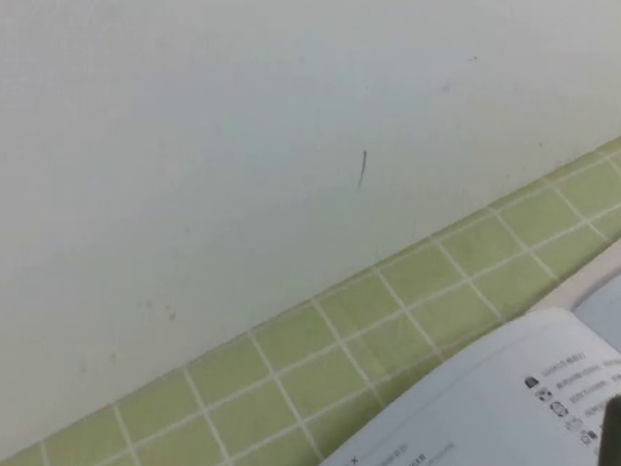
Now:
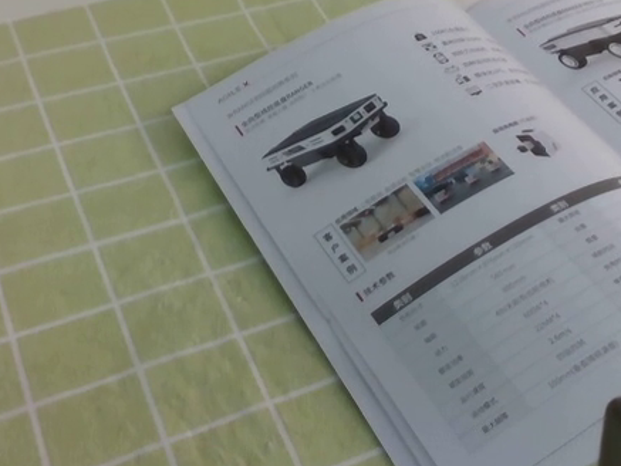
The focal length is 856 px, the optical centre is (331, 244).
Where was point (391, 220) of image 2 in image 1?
out of view
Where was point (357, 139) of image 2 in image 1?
out of view
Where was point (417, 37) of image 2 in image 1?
[528, 383]
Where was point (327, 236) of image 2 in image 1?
out of view
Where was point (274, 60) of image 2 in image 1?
[381, 424]
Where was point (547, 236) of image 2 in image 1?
out of view
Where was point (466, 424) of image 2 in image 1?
out of view
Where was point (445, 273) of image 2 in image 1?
out of view
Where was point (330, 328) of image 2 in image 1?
out of view
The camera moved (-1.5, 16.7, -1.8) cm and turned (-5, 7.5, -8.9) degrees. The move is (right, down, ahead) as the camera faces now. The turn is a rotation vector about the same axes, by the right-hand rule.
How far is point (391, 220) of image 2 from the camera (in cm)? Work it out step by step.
In image 1: out of view, so can't triangulate
Depth by eye ≈ 43.6 cm
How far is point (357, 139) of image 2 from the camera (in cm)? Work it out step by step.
In image 1: out of view, so can't triangulate
Depth by eye ≈ 46.3 cm
